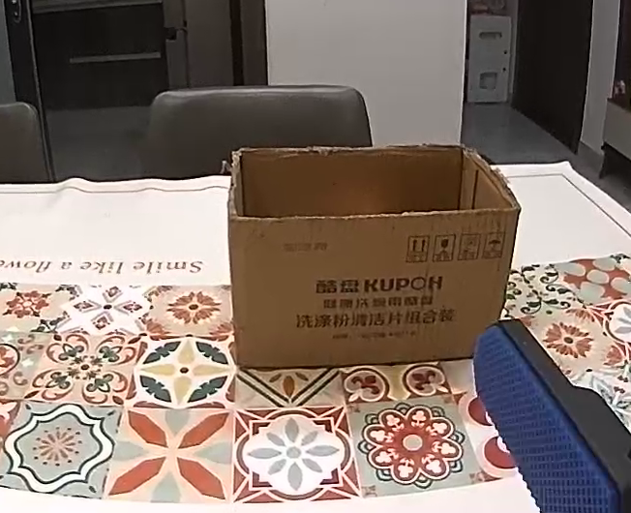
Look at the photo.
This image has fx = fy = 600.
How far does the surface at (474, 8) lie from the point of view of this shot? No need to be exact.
Approximately 12 ft.
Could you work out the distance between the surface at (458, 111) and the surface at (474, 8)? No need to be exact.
Approximately 8 ft.
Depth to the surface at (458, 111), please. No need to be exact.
Approximately 6 ft.
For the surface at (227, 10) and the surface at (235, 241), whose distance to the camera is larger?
The surface at (227, 10).
